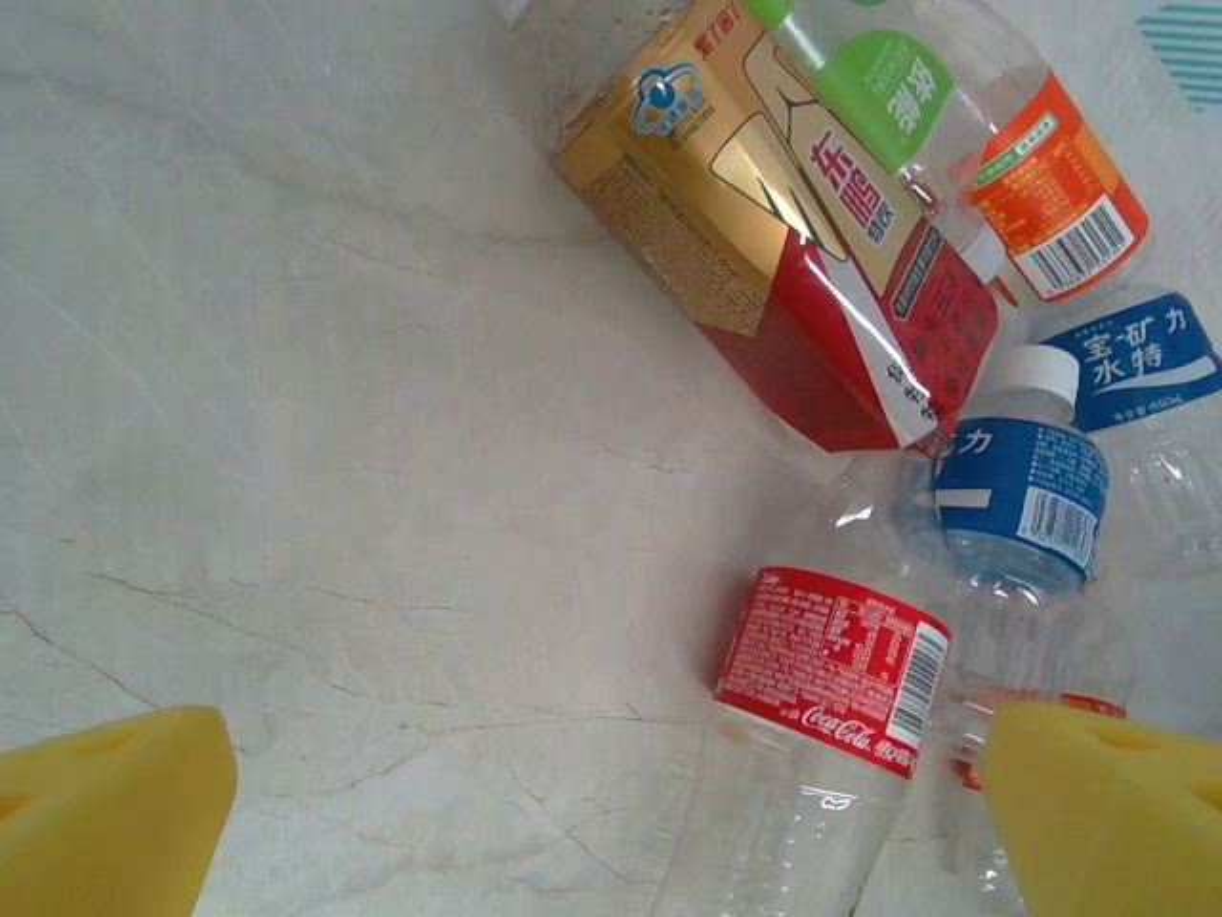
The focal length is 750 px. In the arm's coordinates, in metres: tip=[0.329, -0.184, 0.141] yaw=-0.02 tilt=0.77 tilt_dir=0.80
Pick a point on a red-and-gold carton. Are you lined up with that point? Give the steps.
Red-and-gold carton: at (764, 251)
Where the gripper would land, going straight down: (348, 629)
Offset right in the picture: about 0.090 m
Offset up in the picture: about 0.099 m
Picture right, in the arm's axes = (cos(yaw), sin(yaw)) = (cos(-0.02), sin(-0.02)) = (1.000, -0.020)
Picture up, in the arm's axes = (-sin(yaw), cos(yaw)) = (0.020, 1.000)
Move = offset right * picture right + offset up * picture up = 0.090 * (1.000, -0.020) + 0.099 * (0.020, 1.000) = (0.092, 0.097) m
New position = tip + move = (0.329, -0.184) + (0.092, 0.097) = (0.421, -0.087) m
Length of the move = sqrt(0.092^2 + 0.097^2) = 0.134 m
Lined up (within 0.02 m)? 0.134 >= 0.02, so no
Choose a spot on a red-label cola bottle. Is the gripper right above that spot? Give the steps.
Red-label cola bottle: at (831, 669)
Where the gripper would land, going straight down: (348, 629)
Offset right in the picture: about 0.118 m
Offset up in the picture: about -0.015 m
Picture right, in the arm's axes = (cos(yaw), sin(yaw)) = (cos(-0.02), sin(-0.02)) = (1.000, -0.020)
Picture up, in the arm's axes = (-sin(yaw), cos(yaw)) = (0.020, 1.000)
Move = offset right * picture right + offset up * picture up = 0.118 * (1.000, -0.020) + (-0.015) * (0.020, 1.000) = (0.118, -0.017) m
New position = tip + move = (0.329, -0.184) + (0.118, -0.017) = (0.447, -0.201) m
Length of the move = sqrt(0.118^2 + (-0.017)^2) = 0.119 m
Lined up (within 0.02 m)? 0.119 >= 0.02, so no
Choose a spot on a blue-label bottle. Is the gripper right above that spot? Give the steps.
Blue-label bottle: at (1022, 480)
Where the gripper would land, going straight down: (348, 629)
Offset right in the picture: about 0.212 m
Offset up in the picture: about 0.039 m
Picture right, in the arm's axes = (cos(yaw), sin(yaw)) = (cos(-0.02), sin(-0.02)) = (1.000, -0.020)
Picture up, in the arm's axes = (-sin(yaw), cos(yaw)) = (0.020, 1.000)
Move = offset right * picture right + offset up * picture up = 0.212 * (1.000, -0.020) + 0.039 * (0.020, 1.000) = (0.213, 0.035) m
New position = tip + move = (0.329, -0.184) + (0.213, 0.035) = (0.542, -0.149) m
Length of the move = sqrt(0.213^2 + 0.035^2) = 0.216 m
Lined up (within 0.02 m)? 0.216 >= 0.02, so no
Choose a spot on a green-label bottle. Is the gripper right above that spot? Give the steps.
Green-label bottle: at (879, 79)
Where the gripper would land, going straight down: (348, 629)
Offset right in the picture: about 0.135 m
Offset up in the picture: about 0.159 m
Picture right, in the arm's axes = (cos(yaw), sin(yaw)) = (cos(-0.02), sin(-0.02)) = (1.000, -0.020)
Picture up, in the arm's axes = (-sin(yaw), cos(yaw)) = (0.020, 1.000)
Move = offset right * picture right + offset up * picture up = 0.135 * (1.000, -0.020) + 0.159 * (0.020, 1.000) = (0.138, 0.156) m
New position = tip + move = (0.329, -0.184) + (0.138, 0.156) = (0.467, -0.028) m
Length of the move = sqrt(0.138^2 + 0.156^2) = 0.208 m
Lined up (within 0.02 m)? 0.208 >= 0.02, so no
